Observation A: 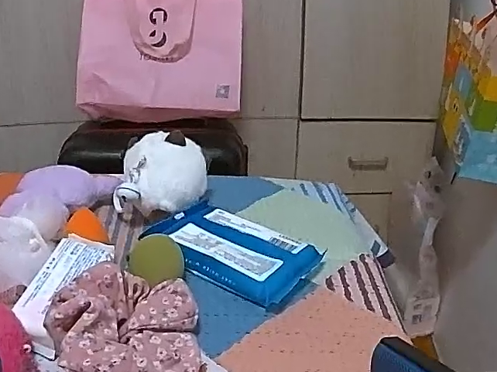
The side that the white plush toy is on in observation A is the left.
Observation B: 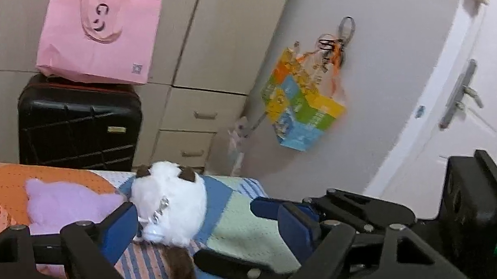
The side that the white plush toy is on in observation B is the left.
